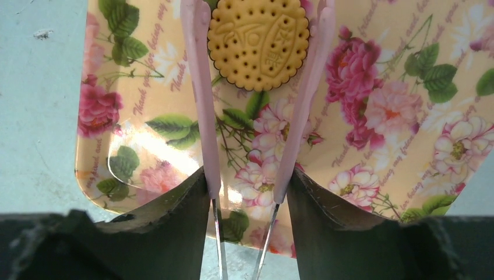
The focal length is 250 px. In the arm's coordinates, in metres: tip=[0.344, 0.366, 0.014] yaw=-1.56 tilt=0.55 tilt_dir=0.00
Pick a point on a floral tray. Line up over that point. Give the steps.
Floral tray: at (398, 136)
Where the gripper would land: (247, 168)
Gap right in the image ≈ 0.088 m
Gap up in the image ≈ 0.019 m
Image right, in the arm's axes = (cos(yaw), sin(yaw)) = (cos(-1.56), sin(-1.56)) = (0.011, -1.000)
Image up, in the arm's axes = (-sin(yaw), cos(yaw)) = (1.000, 0.011)
Move = gap right × image right + gap up × image up = 0.088 × (0.011, -1.000) + 0.019 × (1.000, 0.011) = (0.020, -0.088) m
Goal = tip + move = (0.344, 0.366) + (0.020, -0.088) = (0.364, 0.278) m
Distance to move = √(0.020² + (-0.088)²) = 0.090 m
Lined up already (within 0.02 m)? 0.090 ≥ 0.02, so no
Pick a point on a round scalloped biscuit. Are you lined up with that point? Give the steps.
Round scalloped biscuit: at (258, 33)
Where the gripper would land: (247, 168)
Gap right in the image ≈ 0.006 m
Gap up in the image ≈ 0.075 m
Image right, in the arm's axes = (cos(yaw), sin(yaw)) = (cos(-1.56), sin(-1.56)) = (0.011, -1.000)
Image up, in the arm's axes = (-sin(yaw), cos(yaw)) = (1.000, 0.011)
Move = gap right × image right + gap up × image up = 0.006 × (0.011, -1.000) + 0.075 × (1.000, 0.011) = (0.075, -0.005) m
Goal = tip + move = (0.344, 0.366) + (0.075, -0.005) = (0.419, 0.361) m
Distance to move = √(0.075² + (-0.005)²) = 0.075 m
Lined up (within 0.02 m)? 0.075 ≥ 0.02, so no
